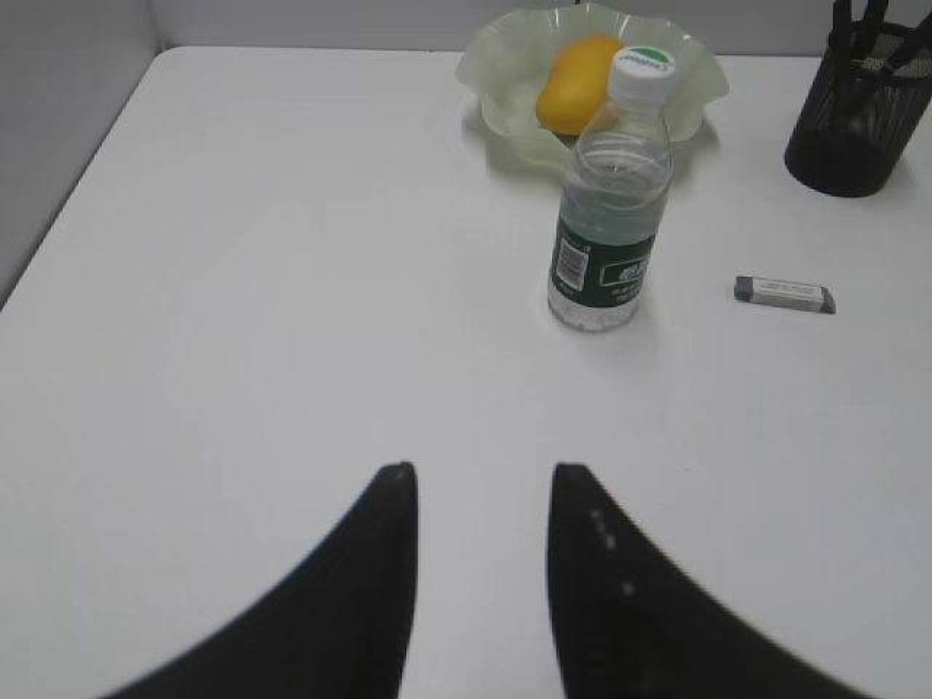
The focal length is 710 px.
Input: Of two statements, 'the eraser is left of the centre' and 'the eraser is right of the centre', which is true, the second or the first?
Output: the second
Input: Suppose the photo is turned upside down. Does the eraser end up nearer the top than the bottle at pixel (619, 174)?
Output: yes
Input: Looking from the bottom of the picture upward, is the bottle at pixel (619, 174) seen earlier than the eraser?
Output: no
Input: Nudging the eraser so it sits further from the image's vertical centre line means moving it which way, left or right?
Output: right
